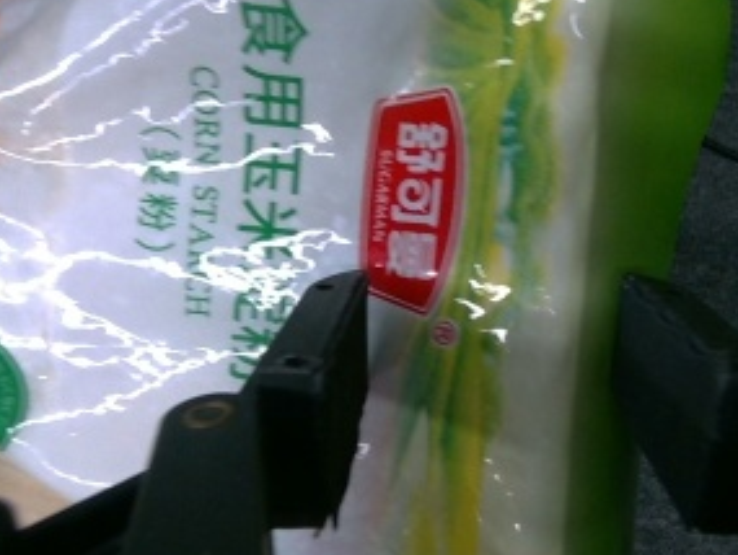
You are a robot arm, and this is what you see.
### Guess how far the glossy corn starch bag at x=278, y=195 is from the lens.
5.1 inches

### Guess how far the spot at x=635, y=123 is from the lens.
3.5 inches

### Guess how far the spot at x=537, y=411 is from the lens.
3.6 inches

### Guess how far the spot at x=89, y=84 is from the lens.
5.8 inches

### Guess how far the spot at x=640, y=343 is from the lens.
3.2 inches

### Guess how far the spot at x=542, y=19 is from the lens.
3.6 inches

